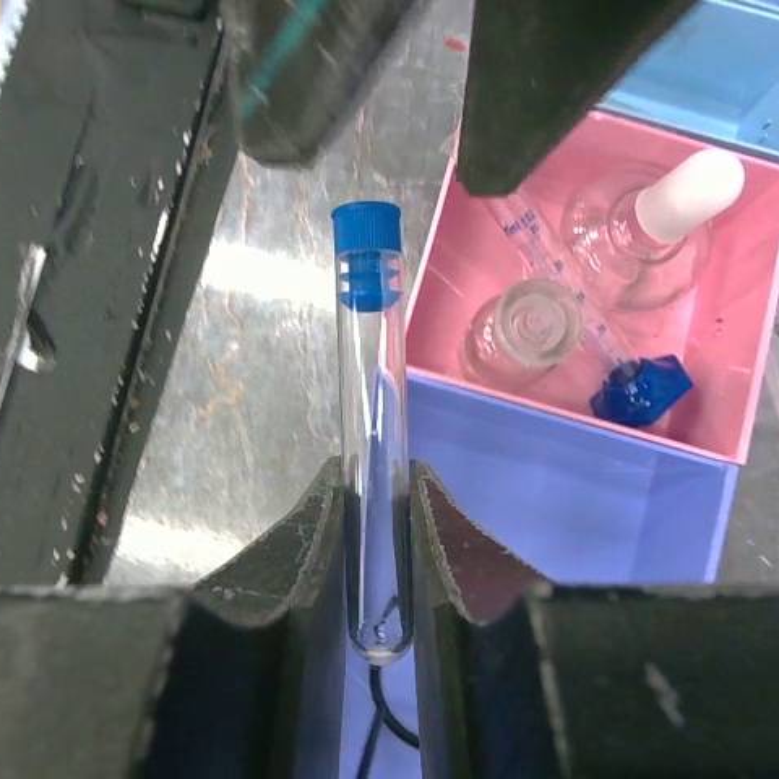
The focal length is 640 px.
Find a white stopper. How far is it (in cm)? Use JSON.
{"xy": [703, 185], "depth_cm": 26.1}
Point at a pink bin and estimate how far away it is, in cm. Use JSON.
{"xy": [718, 328], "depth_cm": 33.3}
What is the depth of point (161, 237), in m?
0.366
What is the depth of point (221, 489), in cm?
35.0
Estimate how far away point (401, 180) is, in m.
0.375
